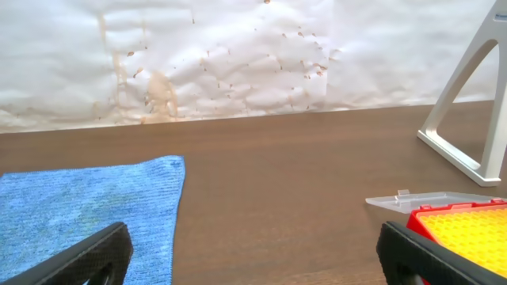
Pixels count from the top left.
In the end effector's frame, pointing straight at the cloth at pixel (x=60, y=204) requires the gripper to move down.
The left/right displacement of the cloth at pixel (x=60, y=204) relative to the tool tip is 28 centimetres to the left.
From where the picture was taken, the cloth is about 36 centimetres away.
